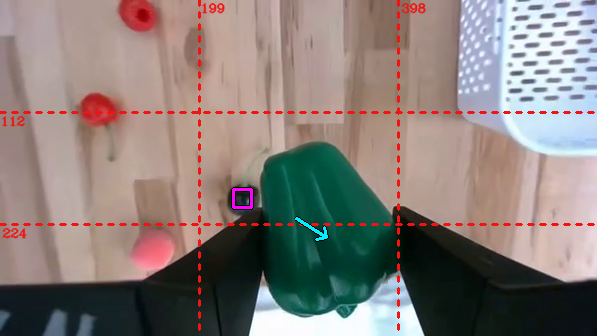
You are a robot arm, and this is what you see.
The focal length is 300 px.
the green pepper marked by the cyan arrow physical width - 0.041 m
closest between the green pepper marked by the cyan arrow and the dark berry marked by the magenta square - the green pepper
